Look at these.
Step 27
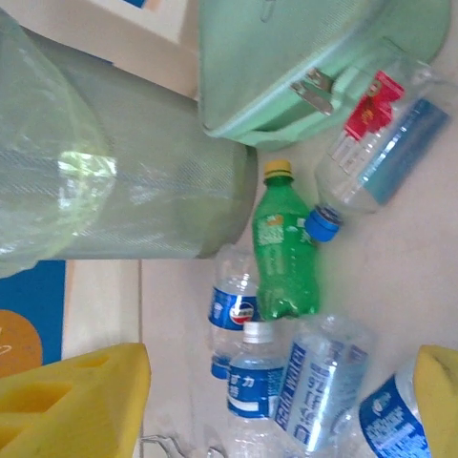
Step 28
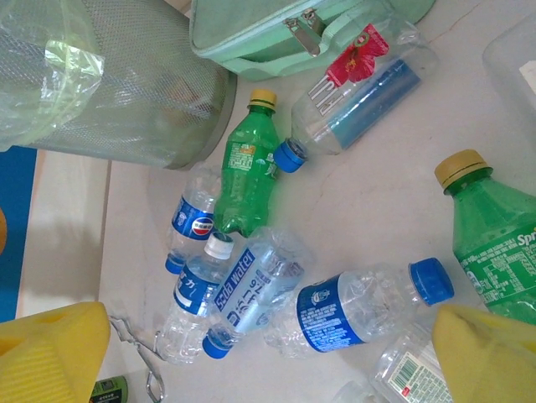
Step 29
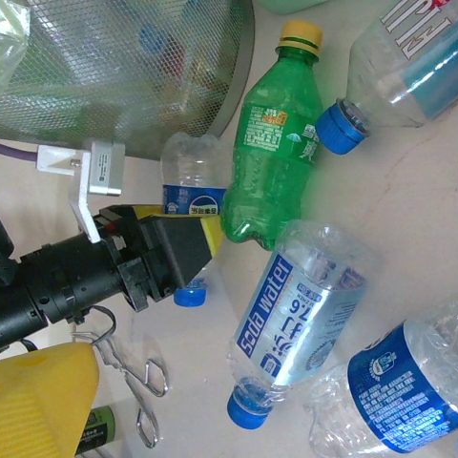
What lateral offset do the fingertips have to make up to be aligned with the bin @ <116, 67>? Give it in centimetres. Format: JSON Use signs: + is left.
{"left_cm": 11.8}
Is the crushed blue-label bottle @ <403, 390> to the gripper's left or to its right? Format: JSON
{"result": "right"}
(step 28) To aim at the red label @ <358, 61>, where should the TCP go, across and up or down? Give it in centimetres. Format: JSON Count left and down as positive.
{"left_cm": -7.1, "down_cm": -5.5}
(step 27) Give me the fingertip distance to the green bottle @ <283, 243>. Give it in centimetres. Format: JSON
{"result_cm": 25.8}
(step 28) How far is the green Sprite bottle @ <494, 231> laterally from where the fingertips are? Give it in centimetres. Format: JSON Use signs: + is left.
{"left_cm": -12.7}
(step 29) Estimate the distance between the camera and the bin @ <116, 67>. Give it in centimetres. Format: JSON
{"result_cm": 26.7}
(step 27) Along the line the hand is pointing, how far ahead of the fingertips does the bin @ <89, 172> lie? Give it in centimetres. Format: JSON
{"result_cm": 24.6}
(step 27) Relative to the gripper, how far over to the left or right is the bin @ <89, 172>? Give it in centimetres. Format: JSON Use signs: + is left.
{"left_cm": 16.9}
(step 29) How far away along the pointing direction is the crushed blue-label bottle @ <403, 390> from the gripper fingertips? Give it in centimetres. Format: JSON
{"result_cm": 5.6}
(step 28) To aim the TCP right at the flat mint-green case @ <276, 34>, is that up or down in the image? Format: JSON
{"result": "up"}
